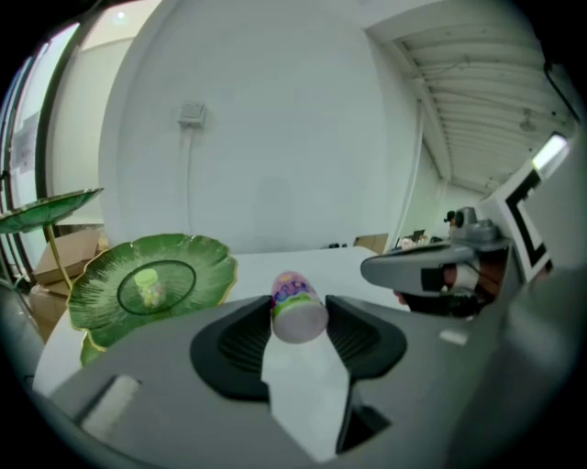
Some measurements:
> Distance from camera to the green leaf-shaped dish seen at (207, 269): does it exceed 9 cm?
Yes.
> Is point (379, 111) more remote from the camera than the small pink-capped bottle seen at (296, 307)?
Yes.
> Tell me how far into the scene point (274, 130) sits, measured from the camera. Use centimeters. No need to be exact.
I'd estimate 49 cm.
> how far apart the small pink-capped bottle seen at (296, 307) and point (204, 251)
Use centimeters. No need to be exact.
Just about 17 cm.
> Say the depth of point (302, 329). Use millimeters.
78 mm from the camera.
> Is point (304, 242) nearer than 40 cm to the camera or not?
No.
